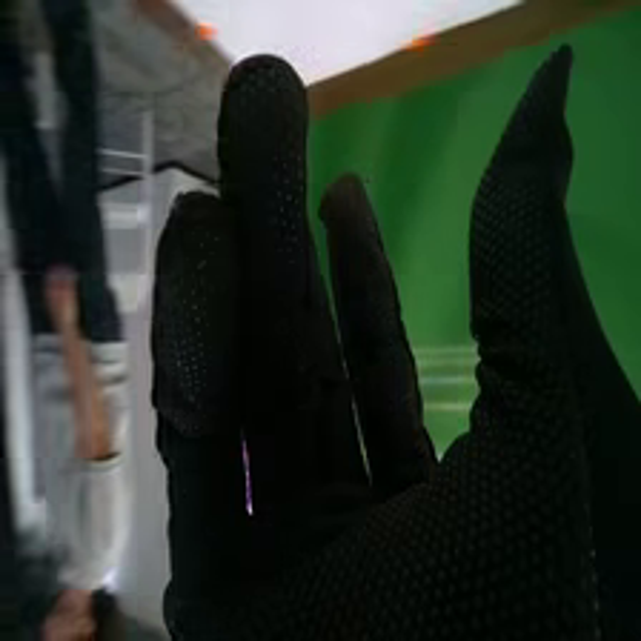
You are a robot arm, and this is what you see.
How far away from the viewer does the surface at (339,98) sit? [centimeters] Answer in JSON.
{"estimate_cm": 36.3}
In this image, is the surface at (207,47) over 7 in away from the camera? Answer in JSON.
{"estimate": true}
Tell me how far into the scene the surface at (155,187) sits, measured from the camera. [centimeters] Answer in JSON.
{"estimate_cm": 255.9}
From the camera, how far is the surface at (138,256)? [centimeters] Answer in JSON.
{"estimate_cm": 246.4}
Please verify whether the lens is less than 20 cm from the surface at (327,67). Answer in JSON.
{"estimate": false}
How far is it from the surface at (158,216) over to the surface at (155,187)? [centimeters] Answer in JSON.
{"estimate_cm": 13.5}
